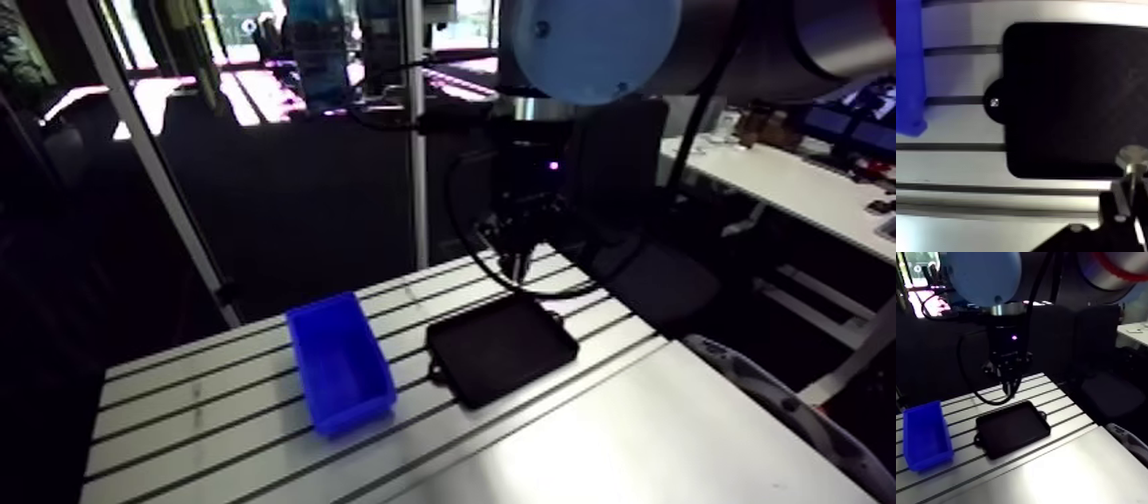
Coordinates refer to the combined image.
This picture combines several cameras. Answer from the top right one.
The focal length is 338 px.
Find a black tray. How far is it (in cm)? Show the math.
Location: (1105, 90)
Endpoints: (1105, 180), (1107, 25)
Apparent size = sqrt((1107 - 1105)^2 + (180 - 25)^2) = 155 px
Actual size ≈ 15.1 cm
Depth = focal length * actual size / apparent size = 338 * 15.1 / 155 = 32.9 cm
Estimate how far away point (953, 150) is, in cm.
34.2
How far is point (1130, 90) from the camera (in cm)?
30.8
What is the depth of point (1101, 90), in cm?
30.8
